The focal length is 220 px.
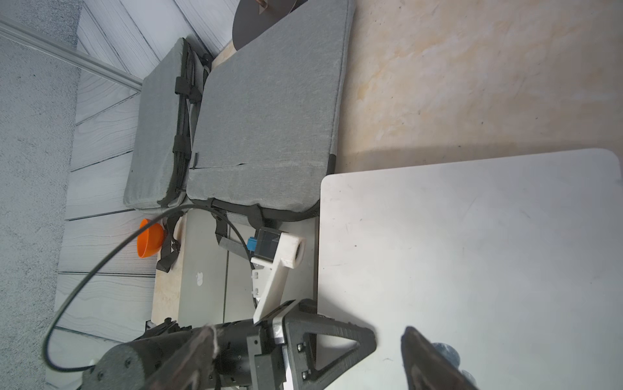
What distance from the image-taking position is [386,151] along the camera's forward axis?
25.2cm

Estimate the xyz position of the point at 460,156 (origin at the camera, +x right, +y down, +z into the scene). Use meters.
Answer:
(0.143, -0.041, 0.205)

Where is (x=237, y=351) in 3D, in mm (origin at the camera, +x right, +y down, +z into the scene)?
(-66, 128, 202)

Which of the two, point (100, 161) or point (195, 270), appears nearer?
point (195, 270)

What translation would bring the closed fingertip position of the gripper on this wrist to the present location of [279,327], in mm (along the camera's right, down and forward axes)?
(-25, 47, 90)

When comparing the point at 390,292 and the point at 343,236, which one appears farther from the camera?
the point at 343,236

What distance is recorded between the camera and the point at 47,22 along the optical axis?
1.643ft

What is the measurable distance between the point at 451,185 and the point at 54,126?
86.9 centimetres

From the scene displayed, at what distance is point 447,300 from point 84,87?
92.2cm

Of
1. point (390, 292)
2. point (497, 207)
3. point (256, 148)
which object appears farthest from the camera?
point (256, 148)

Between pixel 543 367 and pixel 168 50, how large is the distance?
84.3cm

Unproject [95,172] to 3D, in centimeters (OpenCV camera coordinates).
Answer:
(-59.4, -8.2, 60.9)

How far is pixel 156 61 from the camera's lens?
2.051ft

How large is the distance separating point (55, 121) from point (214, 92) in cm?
45.5

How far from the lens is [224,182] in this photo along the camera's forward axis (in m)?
0.393

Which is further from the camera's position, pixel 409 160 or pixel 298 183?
pixel 298 183

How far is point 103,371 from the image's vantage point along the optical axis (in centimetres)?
16.4

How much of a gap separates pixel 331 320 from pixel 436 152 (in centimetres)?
18.2

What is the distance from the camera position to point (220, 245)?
418 mm

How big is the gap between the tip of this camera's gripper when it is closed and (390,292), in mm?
124

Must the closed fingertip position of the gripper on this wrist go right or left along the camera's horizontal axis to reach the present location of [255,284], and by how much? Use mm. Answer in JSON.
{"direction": "left", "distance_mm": 54}

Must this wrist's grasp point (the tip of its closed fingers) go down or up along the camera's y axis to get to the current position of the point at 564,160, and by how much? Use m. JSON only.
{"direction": "up", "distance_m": 0.077}

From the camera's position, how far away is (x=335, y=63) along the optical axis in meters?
0.272

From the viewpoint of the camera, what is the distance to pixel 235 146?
0.391 meters

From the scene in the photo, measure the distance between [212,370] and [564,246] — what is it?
28.6cm

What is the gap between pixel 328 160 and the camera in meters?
0.262

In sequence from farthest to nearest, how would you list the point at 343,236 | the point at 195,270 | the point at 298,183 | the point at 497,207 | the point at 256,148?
the point at 195,270 → the point at 256,148 → the point at 298,183 → the point at 343,236 → the point at 497,207
